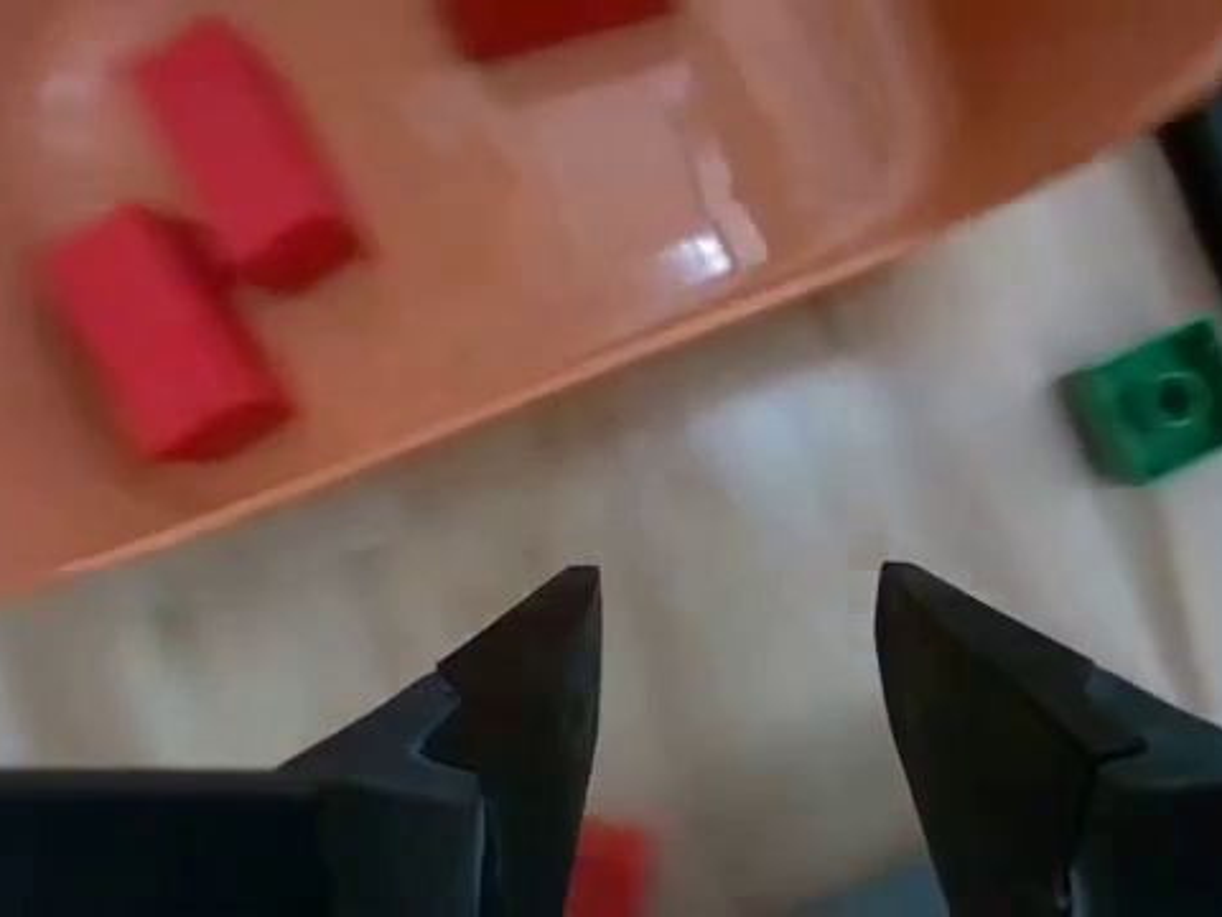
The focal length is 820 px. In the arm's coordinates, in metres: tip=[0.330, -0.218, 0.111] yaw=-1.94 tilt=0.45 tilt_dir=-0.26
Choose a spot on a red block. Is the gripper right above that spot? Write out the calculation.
Red block: pixel (189, 385)
Spot straight below the gripper: (713, 572)
Gap right in the picture ≈ -0.128 m
Gap up in the picture ≈ 0.045 m
Picture right, in the arm's axes = (cos(yaw), sin(yaw)) = (cos(-1.94), sin(-1.94)) = (-0.361, -0.933)
Picture up, in the arm's axes = (-sin(yaw), cos(yaw)) = (0.933, -0.361)
Move = gap right · picture right + gap up · picture up = -0.128 · (-0.361, -0.933) + 0.045 · (0.933, -0.361) = (0.088, 0.103) m
New position = tip + move = (0.330, -0.218) + (0.088, 0.103) = (0.418, -0.115) m
Length of the move = √(0.088² + 0.103²) = 0.135 m
Lined up (within 0.02 m)? 0.135 ≥ 0.02, so no
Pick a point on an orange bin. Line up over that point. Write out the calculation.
Orange bin: pixel (619, 187)
Spot straight below the gripper: (713, 572)
Gap right in the picture ≈ -0.025 m
Gap up in the picture ≈ 0.103 m
Picture right, in the arm's axes = (cos(yaw), sin(yaw)) = (cos(-1.94), sin(-1.94)) = (-0.361, -0.933)
Picture up, in the arm's axes = (-sin(yaw), cos(yaw)) = (0.933, -0.361)
Move = gap right · picture right + gap up · picture up = -0.025 · (-0.361, -0.933) + 0.103 · (0.933, -0.361) = (0.105, -0.014) m
New position = tip + move = (0.330, -0.218) + (0.105, -0.014) = (0.435, -0.232) m
Length of the move = √(0.105² + (-0.014)²) = 0.106 m
Lined up to begin with (within 0.02 m)? 0.106 ≥ 0.02, so no
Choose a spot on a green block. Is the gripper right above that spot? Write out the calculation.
Green block: pixel (1167, 406)
Spot straight below the gripper: (713, 572)
Gap right in the picture ≈ 0.113 m
Gap up in the picture ≈ 0.043 m
Picture right, in the arm's axes = (cos(yaw), sin(yaw)) = (cos(-1.94), sin(-1.94)) = (-0.361, -0.933)
Picture up, in the arm's axes = (-sin(yaw), cos(yaw)) = (0.933, -0.361)
Move = gap right · picture right + gap up · picture up = 0.113 · (-0.361, -0.933) + 0.043 · (0.933, -0.361) = (-0.001, -0.121) m
New position = tip + move = (0.330, -0.218) + (-0.001, -0.121) = (0.329, -0.339) m
Length of the move = √((-0.001)² + (-0.121)²) = 0.121 m
Lined up (within 0.02 m)? 0.121 ≥ 0.02, so no
